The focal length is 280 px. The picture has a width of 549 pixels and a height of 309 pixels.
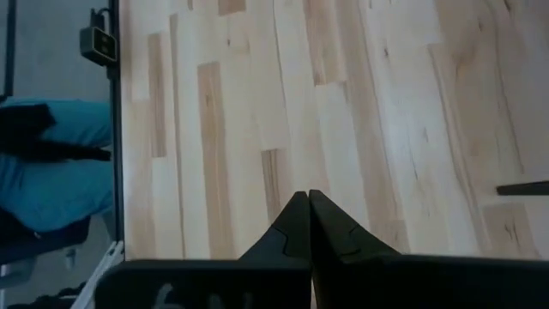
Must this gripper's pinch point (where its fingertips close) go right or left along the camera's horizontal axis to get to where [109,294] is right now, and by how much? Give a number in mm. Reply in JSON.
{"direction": "left", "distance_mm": 32}

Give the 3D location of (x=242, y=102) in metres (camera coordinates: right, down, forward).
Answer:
(-0.052, -0.080, 0.409)

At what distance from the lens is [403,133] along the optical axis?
1.161 ft

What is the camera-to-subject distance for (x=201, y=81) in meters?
0.429

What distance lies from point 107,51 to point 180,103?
0.491 ft

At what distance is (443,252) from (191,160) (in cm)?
35.4

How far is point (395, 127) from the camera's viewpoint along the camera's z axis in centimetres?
35.7

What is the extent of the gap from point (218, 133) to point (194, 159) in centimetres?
5.3

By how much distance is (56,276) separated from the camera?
130.0cm

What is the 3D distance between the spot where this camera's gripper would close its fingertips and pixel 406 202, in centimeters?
27.8

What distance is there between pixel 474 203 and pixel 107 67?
578 mm

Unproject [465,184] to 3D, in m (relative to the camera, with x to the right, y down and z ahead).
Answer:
(0.225, 0.033, 0.330)

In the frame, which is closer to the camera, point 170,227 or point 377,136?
point 377,136

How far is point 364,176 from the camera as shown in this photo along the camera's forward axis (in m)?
0.357

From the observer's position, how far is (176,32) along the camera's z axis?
45.2 centimetres

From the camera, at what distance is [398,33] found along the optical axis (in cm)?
37.3

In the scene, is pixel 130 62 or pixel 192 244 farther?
pixel 130 62

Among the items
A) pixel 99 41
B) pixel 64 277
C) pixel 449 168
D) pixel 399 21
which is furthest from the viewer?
pixel 64 277

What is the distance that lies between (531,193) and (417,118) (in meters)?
0.150

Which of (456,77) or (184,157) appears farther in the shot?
(184,157)

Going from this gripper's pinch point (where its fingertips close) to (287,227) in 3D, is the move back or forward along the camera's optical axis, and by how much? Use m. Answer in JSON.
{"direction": "back", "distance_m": 0.036}

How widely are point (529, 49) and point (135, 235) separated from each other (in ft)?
1.922

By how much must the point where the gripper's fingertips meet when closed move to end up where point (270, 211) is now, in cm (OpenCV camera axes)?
(-2.0, 5.5, 26.8)

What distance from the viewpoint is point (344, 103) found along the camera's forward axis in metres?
0.376

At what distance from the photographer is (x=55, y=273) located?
1303 mm

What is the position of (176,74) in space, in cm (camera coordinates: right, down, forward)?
(-16.2, -13.2, 44.1)

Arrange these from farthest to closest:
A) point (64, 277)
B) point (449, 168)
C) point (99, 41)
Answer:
1. point (64, 277)
2. point (99, 41)
3. point (449, 168)
